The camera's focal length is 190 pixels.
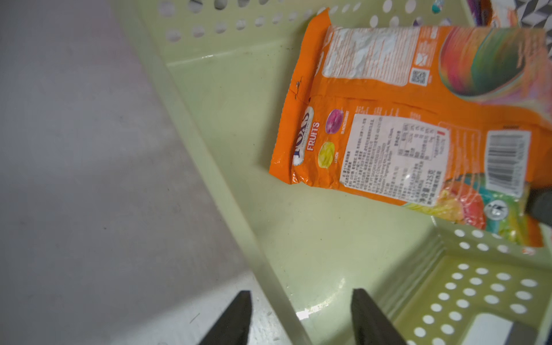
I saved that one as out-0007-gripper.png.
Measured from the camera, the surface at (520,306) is 17 cm away.
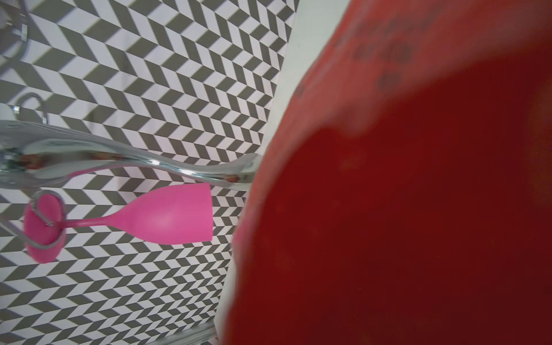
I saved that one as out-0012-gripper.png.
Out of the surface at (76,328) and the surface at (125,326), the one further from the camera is the surface at (125,326).
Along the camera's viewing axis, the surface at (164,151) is 33 cm out.
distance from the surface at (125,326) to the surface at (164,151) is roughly 40 cm
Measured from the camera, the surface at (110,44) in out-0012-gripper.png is 25 cm away.
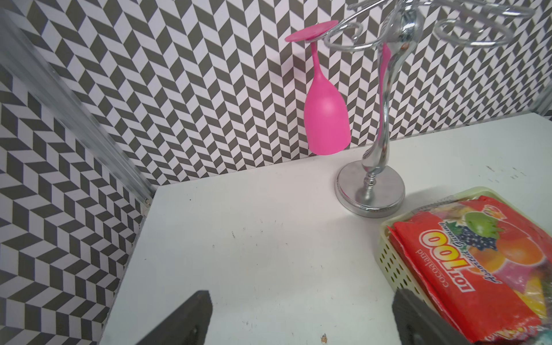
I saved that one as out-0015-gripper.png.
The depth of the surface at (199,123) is 42 cm.
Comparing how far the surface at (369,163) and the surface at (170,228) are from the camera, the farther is the surface at (170,228).
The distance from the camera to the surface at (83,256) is 35 cm.
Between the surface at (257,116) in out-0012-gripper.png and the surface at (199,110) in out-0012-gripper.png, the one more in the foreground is the surface at (199,110) in out-0012-gripper.png.
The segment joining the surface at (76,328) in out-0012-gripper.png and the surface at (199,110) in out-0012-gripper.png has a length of 46 cm.
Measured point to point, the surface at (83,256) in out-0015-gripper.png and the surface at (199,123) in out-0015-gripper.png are 31 cm apart.
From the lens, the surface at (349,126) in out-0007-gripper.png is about 14 cm away.
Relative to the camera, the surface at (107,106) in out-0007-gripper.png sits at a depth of 12 cm.
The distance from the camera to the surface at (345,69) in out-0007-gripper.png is 15 cm.
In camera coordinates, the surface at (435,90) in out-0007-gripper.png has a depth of 13 cm.
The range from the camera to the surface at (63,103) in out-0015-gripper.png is 34 cm.
